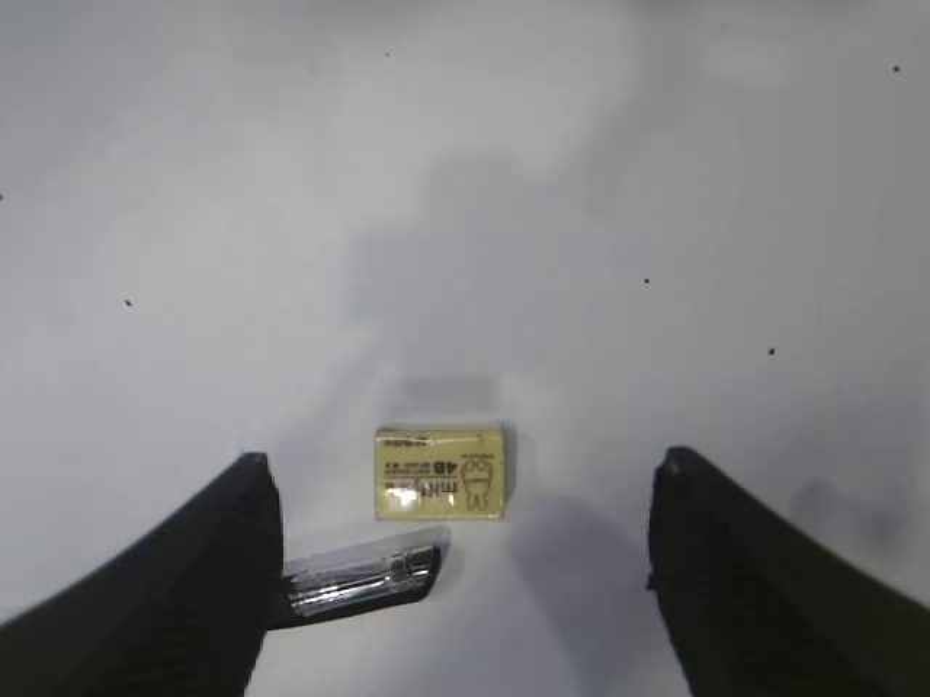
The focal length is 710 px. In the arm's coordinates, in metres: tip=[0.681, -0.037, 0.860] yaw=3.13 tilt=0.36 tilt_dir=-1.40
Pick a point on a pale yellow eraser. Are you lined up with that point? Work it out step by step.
Pale yellow eraser: pixel (433, 472)
Where the gripper would land: (473, 400)
Offset right in the image ≈ -0.009 m
Offset up in the image ≈ -0.015 m
Image right, in the arm's axes = (cos(yaw), sin(yaw)) = (cos(3.13), sin(3.13)) = (-1.000, 0.012)
Image up, in the arm's axes = (-sin(yaw), cos(yaw)) = (-0.012, -1.000)
Move = offset right * image right + offset up * image up = -0.009 * (-1.000, 0.012) + (-0.015) * (-0.012, -1.000) = (0.009, 0.015) m
Target = tip + move = (0.681, -0.037) + (0.009, 0.015) = (0.690, -0.022) m
Distance to move = sqrt(0.009^2 + 0.015^2) = 0.017 m
Lined up (within 0.02 m)? 0.017 < 0.02, so yes
